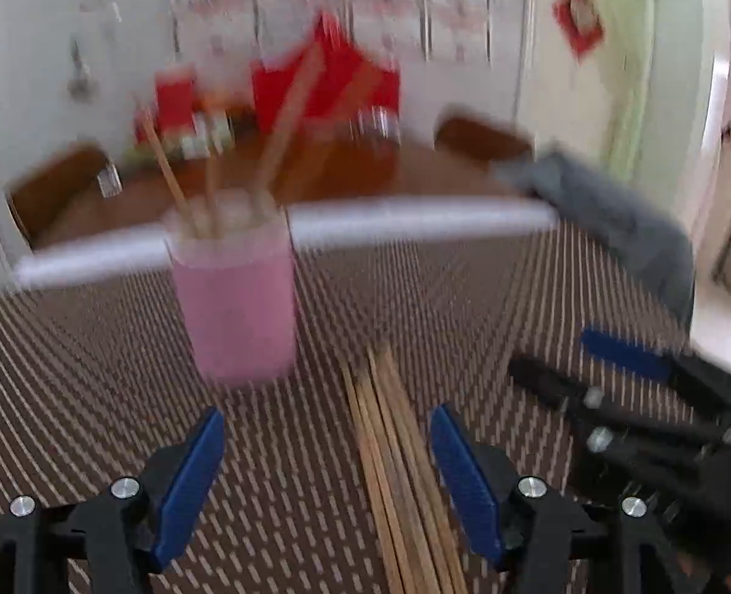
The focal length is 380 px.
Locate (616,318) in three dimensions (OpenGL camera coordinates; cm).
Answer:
(30.7, -2.2, -38.6)

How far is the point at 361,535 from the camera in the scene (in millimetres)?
195

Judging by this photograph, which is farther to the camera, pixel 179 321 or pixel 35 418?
pixel 179 321

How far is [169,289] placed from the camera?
376 millimetres

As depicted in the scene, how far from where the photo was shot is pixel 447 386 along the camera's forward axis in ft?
0.971

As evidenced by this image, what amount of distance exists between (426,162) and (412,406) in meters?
0.660

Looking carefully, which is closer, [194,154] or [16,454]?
[16,454]

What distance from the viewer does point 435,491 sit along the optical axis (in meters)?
0.213

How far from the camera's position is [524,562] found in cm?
5.4

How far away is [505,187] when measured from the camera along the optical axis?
2.398 ft

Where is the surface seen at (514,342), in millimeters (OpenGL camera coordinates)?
(144, -41, -342)

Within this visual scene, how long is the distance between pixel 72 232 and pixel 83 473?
0.475 metres

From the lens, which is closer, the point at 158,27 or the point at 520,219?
the point at 520,219

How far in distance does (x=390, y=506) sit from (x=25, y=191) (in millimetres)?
859

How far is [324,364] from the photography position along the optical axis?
1.012ft

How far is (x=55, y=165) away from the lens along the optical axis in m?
0.631

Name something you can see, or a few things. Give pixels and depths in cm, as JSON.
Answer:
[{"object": "dotted brown mat", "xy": [262, 581], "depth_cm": 16.4}, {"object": "pink cup", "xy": [234, 310], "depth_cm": 24.6}]

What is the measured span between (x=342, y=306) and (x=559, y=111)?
1.779m
